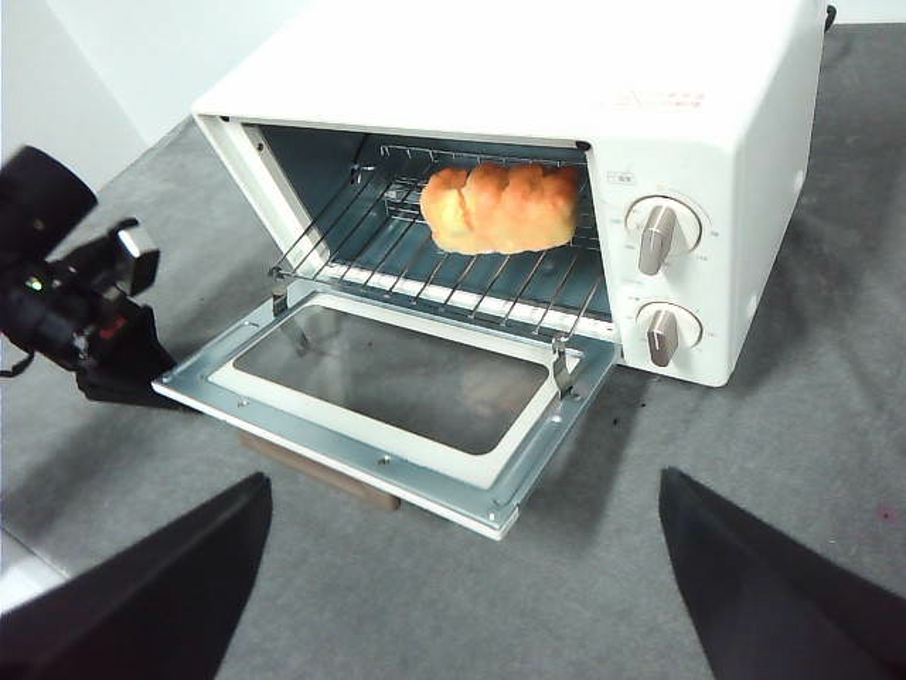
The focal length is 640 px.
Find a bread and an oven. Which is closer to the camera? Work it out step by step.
Bread: at (491, 208), depth ≈ 40.9 cm
Oven: at (429, 371), depth ≈ 50.0 cm
Compare the depths: 40.9 < 50.0
Closer to the camera: bread
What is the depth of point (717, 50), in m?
0.305
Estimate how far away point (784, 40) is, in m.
0.303
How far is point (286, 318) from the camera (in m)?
0.560
